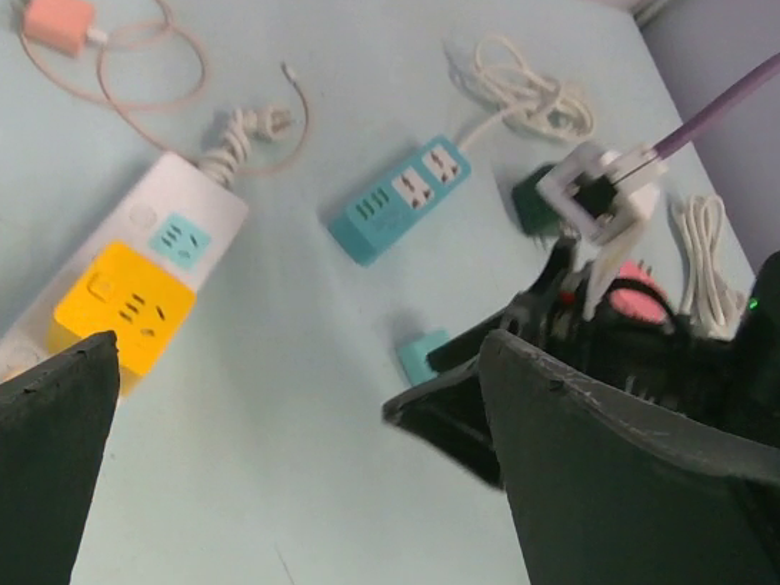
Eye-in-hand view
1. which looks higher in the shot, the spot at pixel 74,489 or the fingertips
The fingertips
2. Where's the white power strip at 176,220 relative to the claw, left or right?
Left
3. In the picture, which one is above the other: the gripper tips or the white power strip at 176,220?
The white power strip at 176,220
